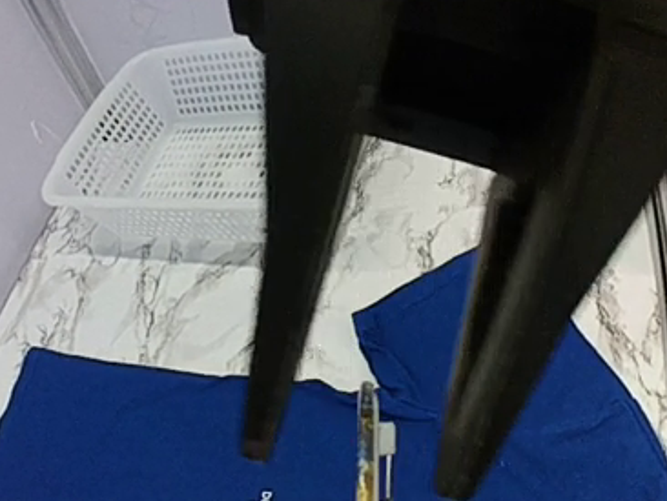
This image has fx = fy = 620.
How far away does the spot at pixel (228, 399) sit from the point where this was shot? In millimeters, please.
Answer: Around 524 mm.
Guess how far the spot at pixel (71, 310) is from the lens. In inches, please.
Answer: The depth is 25.2 in.
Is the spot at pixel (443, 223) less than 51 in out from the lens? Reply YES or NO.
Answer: YES
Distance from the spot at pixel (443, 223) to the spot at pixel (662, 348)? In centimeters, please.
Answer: Best guess: 24.0 cm.
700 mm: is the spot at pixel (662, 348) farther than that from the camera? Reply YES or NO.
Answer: NO
